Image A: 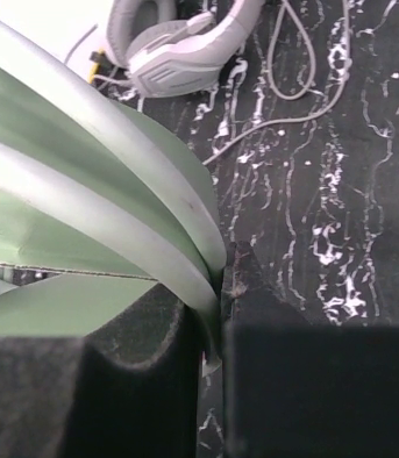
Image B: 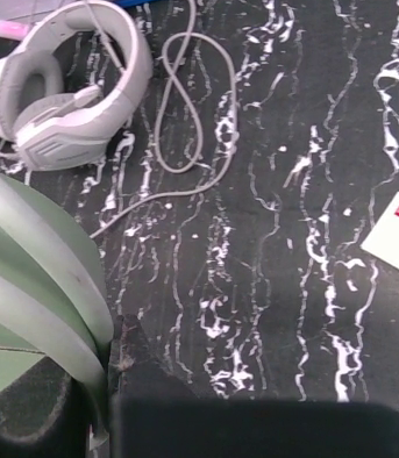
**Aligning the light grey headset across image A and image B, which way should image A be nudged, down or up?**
down

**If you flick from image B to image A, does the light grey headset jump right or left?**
right

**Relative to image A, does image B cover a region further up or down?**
up

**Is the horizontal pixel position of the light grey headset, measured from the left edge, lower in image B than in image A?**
yes

